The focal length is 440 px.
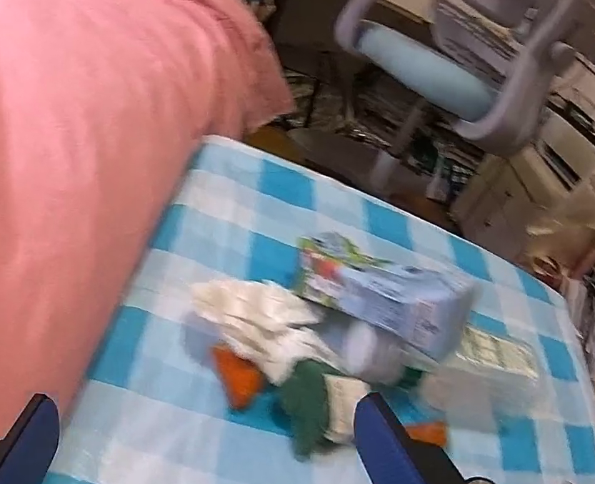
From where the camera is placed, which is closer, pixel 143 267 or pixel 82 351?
pixel 82 351

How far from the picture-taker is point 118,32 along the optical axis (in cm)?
41.5

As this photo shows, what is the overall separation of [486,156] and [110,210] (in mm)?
1419

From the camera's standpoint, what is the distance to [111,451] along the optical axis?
0.182 m

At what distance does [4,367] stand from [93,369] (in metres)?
0.059

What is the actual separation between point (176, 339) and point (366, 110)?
1481 mm

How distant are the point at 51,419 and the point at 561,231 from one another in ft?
3.933

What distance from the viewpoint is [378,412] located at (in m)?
0.103

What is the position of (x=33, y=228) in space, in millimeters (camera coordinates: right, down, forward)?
(-140, -10, 206)

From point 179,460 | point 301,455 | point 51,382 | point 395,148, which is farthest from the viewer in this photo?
point 395,148

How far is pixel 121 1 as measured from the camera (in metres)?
0.476

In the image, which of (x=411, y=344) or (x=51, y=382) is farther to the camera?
(x=411, y=344)

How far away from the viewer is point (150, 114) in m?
0.346

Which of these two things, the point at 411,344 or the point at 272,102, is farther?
the point at 272,102

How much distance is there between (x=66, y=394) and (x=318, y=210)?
0.929 feet

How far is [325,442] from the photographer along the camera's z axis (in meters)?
0.241

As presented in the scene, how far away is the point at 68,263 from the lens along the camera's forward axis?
0.212m

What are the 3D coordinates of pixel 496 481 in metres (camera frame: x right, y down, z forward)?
(0.159, 0.169, 0.271)

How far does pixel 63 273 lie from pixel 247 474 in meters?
0.145

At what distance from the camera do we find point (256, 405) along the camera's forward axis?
24.0cm

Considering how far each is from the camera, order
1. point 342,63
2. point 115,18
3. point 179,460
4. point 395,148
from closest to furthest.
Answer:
point 179,460 → point 115,18 → point 395,148 → point 342,63

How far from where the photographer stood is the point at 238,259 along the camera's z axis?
1.052 feet

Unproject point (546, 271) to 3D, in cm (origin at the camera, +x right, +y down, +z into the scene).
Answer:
(68.0, 6.0, 105.2)
